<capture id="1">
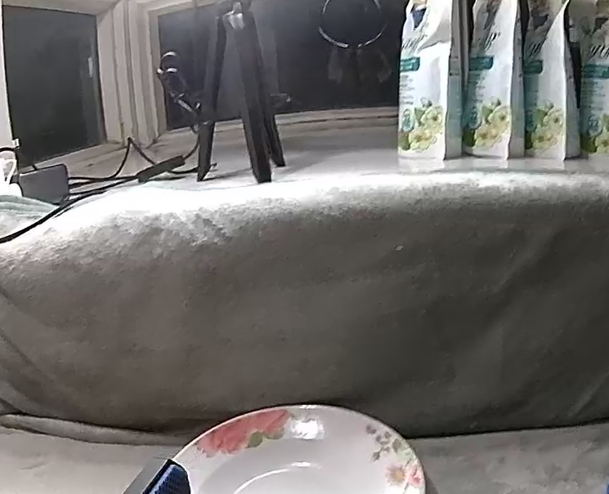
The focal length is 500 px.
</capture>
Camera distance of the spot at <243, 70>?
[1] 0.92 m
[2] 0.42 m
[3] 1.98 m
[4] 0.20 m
2
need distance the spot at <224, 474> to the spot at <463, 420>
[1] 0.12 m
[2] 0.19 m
2
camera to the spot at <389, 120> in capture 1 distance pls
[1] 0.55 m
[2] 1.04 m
2
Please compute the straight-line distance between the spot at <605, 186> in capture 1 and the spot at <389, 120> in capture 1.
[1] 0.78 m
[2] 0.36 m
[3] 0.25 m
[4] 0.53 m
1
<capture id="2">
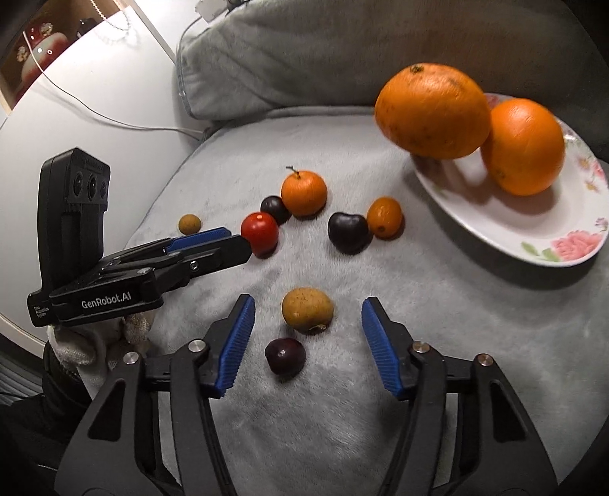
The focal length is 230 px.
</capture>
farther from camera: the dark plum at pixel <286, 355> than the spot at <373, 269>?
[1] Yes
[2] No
2
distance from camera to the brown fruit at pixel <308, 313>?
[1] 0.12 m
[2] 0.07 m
1
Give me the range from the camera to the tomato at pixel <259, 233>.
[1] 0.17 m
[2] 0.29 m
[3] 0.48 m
1
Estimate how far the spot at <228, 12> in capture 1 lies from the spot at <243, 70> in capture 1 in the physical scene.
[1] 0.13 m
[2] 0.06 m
2
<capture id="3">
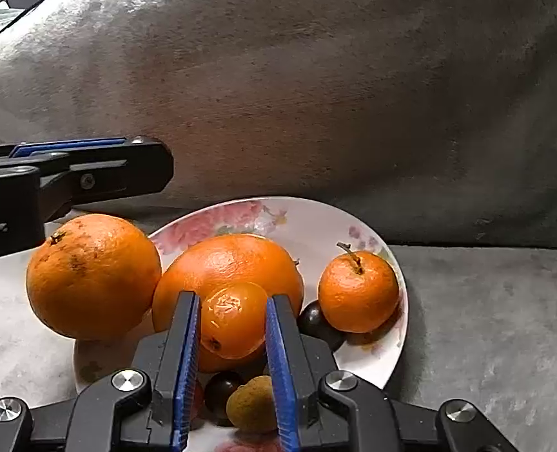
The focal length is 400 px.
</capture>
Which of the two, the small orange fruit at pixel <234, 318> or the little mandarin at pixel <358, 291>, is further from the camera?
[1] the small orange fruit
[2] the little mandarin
2
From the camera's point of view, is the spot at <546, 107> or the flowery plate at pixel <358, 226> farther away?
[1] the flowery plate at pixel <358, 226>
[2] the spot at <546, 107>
1
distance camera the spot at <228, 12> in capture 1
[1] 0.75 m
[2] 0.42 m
2
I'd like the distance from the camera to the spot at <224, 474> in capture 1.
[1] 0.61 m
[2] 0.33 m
2
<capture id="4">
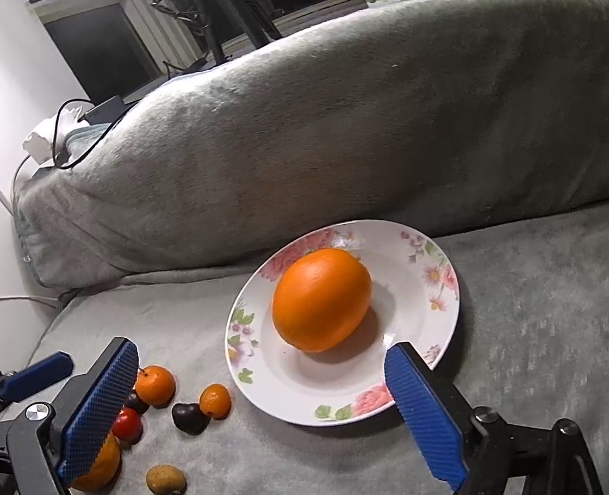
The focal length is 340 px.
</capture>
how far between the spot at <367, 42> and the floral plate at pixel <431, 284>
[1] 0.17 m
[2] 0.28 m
1
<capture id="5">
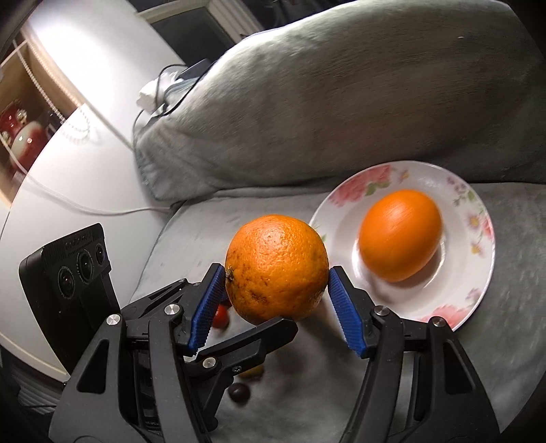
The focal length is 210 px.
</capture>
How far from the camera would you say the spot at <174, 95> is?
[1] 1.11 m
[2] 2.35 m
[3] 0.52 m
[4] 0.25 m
4
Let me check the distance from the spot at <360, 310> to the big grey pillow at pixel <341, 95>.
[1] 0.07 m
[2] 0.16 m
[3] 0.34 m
2
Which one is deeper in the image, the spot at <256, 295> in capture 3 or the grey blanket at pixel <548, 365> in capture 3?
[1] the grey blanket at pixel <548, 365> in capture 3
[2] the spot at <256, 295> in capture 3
1
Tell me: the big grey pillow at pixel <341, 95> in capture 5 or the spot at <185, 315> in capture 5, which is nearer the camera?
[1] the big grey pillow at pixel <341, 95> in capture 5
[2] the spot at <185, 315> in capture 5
2
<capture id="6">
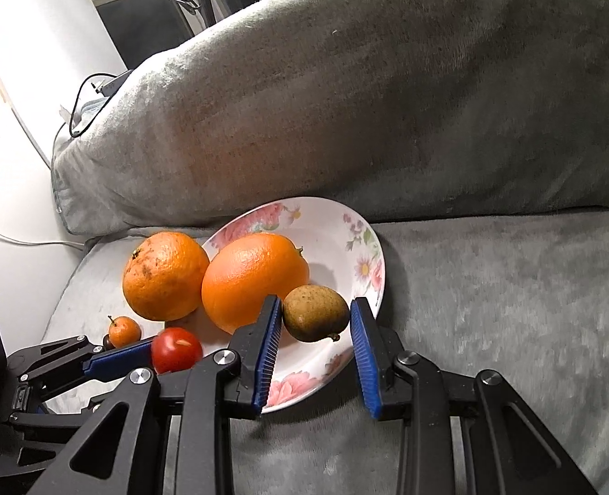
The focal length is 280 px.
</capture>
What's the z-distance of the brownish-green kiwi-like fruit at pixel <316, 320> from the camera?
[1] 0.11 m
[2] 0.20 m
1
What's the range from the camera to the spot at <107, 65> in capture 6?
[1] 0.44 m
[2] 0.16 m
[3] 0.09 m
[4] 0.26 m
1
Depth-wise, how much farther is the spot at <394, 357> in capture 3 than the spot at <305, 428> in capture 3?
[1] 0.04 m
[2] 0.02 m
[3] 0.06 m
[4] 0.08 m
4
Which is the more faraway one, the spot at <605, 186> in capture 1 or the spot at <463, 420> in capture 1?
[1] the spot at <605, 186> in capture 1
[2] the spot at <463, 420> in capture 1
2
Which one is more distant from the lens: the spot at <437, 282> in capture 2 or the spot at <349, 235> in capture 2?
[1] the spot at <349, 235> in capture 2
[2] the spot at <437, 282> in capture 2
1
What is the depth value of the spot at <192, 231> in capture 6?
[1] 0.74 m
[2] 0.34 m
2
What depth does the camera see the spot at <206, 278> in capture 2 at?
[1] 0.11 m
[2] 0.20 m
2
